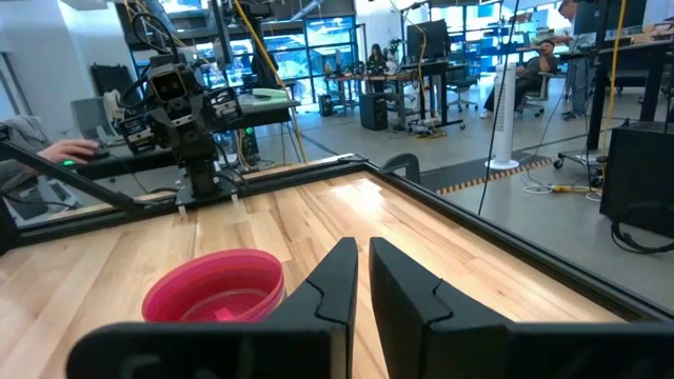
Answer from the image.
Q1. Tell me the distance from the viewpoint to the surface at (418, 271). No need to be exact.
A1. 8 centimeters

Q2. From the camera, how far is the surface at (45, 246)? No need to be exact.
A2. 62 centimeters

Q3. How much is the distance from the surface at (45, 246) to the surface at (281, 186)? No need to be exact.
A3. 45 centimeters

